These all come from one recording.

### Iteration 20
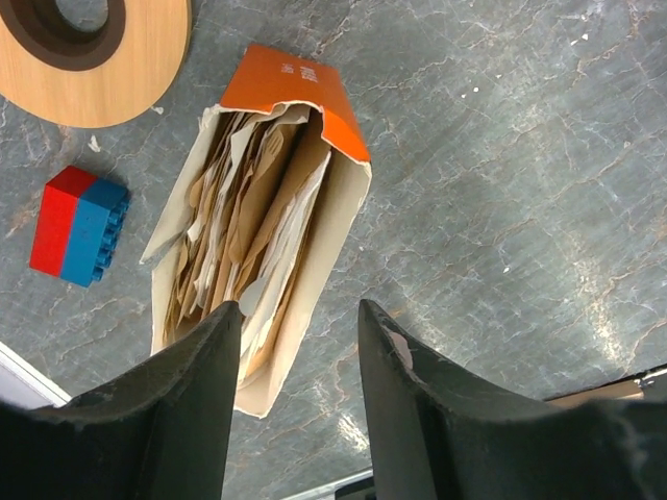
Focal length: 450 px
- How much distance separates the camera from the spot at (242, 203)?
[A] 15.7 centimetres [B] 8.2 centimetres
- A
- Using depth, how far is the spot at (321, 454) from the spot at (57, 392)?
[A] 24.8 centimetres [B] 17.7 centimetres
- A
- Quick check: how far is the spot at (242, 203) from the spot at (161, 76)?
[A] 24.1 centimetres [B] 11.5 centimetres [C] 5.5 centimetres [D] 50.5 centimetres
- B
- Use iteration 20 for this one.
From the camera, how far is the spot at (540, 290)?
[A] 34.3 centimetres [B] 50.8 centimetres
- A
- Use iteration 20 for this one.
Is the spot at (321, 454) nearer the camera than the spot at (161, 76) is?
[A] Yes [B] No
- B

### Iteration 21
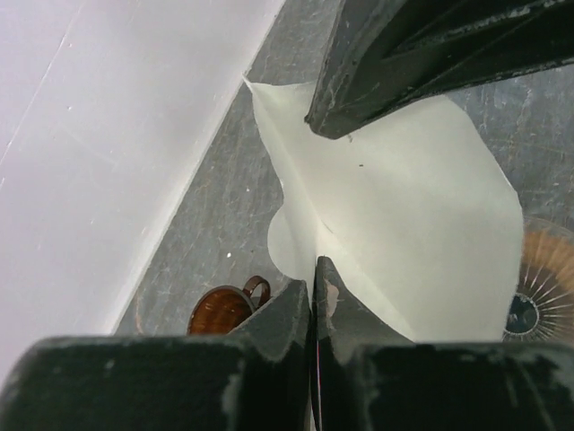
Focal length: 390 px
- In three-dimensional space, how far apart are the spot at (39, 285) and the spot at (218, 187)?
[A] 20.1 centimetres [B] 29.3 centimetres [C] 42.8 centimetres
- B
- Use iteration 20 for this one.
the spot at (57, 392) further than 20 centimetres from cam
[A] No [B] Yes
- B

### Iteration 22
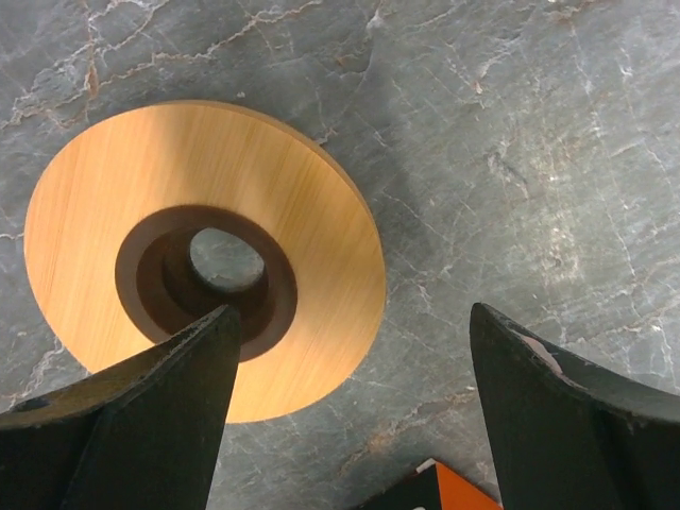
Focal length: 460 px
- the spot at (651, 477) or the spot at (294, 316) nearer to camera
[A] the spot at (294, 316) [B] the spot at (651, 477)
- B
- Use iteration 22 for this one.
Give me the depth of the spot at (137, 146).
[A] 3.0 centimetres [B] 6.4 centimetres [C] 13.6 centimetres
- C

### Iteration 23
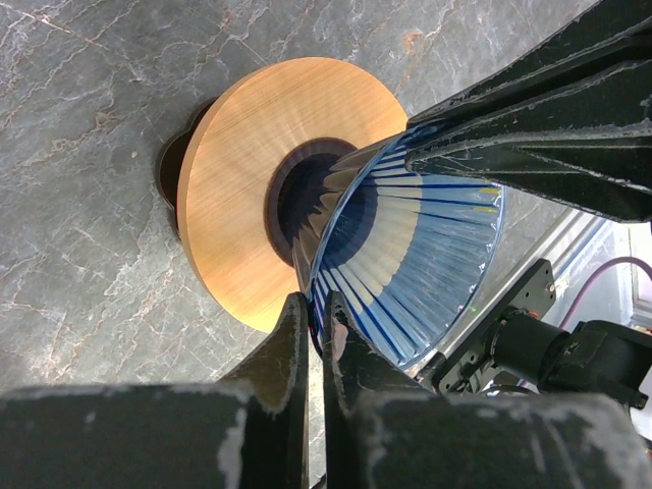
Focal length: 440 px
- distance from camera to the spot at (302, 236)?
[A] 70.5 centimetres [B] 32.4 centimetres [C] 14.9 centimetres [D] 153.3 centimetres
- C
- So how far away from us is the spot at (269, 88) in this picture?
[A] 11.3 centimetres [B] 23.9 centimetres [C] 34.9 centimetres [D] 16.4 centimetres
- D
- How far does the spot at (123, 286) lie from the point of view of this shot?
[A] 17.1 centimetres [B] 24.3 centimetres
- B

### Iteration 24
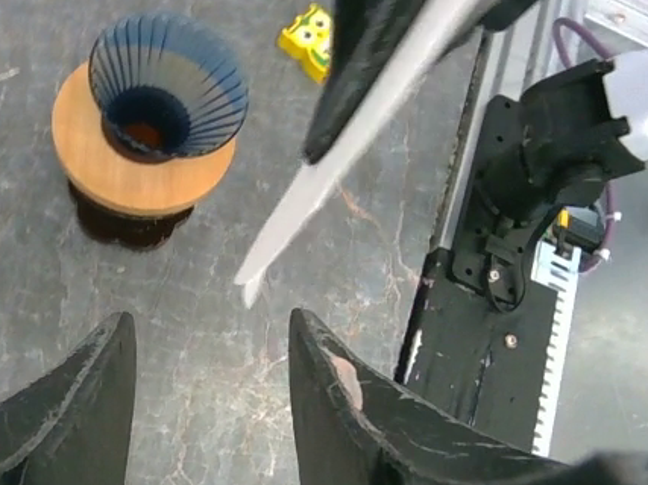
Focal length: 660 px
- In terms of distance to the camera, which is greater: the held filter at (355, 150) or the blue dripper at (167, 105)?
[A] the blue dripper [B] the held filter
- A
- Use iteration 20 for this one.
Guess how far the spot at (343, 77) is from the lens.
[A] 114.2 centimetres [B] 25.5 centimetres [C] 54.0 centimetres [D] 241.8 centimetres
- B
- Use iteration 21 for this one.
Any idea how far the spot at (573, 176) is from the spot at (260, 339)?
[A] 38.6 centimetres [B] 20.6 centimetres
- A
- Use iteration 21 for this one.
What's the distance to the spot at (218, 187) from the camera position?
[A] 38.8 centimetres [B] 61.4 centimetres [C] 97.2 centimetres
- B
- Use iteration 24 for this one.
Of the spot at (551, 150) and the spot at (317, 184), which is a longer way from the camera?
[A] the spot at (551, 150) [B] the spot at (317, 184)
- A
